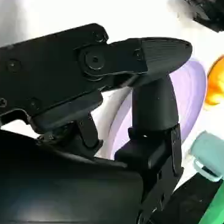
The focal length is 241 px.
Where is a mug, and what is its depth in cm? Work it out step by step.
Position in the image: (213, 157)
Opposite edges: (202, 176), (223, 140)
Apparent size = √((223 - 202)² + (176 - 140)²) = 42 px
Real size ≈ 9.7 cm
Depth = focal length · real size / apparent size = 241 · 9.7 / 42 = 55.7 cm
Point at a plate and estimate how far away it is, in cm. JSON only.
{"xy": [194, 92], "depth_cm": 38.3}
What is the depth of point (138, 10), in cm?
23.1
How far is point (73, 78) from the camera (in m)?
0.074
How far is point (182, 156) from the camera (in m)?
0.533
